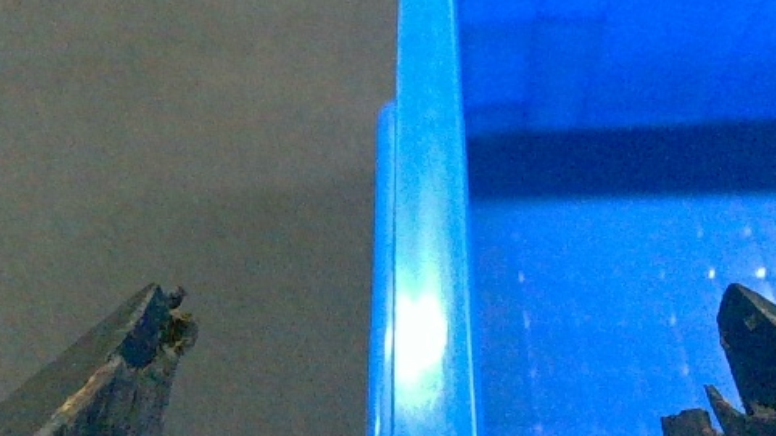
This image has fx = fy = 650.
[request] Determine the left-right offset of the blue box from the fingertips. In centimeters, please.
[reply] Right 12.1 cm
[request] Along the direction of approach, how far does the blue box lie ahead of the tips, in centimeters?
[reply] 22.7 cm
